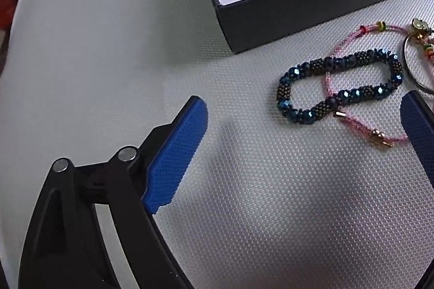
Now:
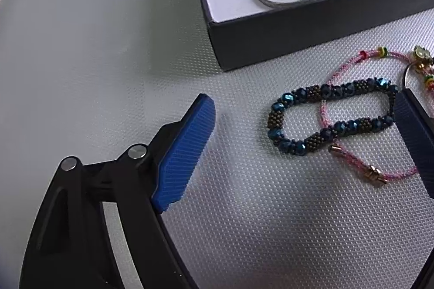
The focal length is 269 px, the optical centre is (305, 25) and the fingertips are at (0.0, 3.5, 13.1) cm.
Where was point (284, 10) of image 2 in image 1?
out of view
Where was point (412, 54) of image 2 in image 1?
[410, 26]
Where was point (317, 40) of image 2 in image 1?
[320, 19]
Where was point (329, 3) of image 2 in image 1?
out of view
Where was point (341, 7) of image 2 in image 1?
out of view
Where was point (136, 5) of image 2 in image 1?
[149, 4]
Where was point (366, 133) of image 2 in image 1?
[369, 101]
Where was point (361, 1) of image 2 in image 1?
out of view
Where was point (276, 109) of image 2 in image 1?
[284, 82]
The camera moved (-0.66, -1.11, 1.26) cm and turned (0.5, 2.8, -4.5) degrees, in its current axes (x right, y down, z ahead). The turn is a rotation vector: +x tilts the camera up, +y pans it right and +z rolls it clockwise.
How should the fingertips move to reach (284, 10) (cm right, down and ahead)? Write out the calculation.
Same point in image 1: out of view, so can't triangulate
Depth ≈ 12.5 cm
Right of the camera = (x − centre x) × depth ÷ focal length = (284 − 305) × 12.5 ÷ 269 = -1.0 cm
Down from the camera = (y − centre y) × depth ÷ focal length = (10 − 25) × 12.5 ÷ 269 = -0.7 cm
Offset = (right, down, depth) − fingertips = (-1.0, -0.7, 12.5) − (0.0, 3.5, 13.1) = (-1.0, -4.2, -0.6) cm
Is that point where the fingertips would close? no
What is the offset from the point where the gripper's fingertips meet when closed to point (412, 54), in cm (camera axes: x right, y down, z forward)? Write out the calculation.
Same point in image 1: (410, 26)
Lens distortion: small
Without the rotation = (410, 26) rotated by (-0.5, -2.8, 4.5) degrees = (395, 36)
Parallax in y = 36 − 54 = -18 px
Pixels from centre = 36 − 25 = 11 px
Depth = (focal length × move down − pixels from centre × move ahead) ÷ parallax = (269 × (-1.11) − 11 × 1.26) ÷ (-18) = (-298.59 − 13.86) ÷ (-18) = -312.45 ÷ (-18) = 17.4 cm
Right of the camera ≈ 7.4 cm
Down from the camera ≈ 2.0 cm
Offset = (right, down, depth) − fingertips = (7.4, 2.0, 17.4) − (0.0, 3.5, 13.1) = (7.4, -1.5, 4.3) cm
Is that point where the fingertips would close? no
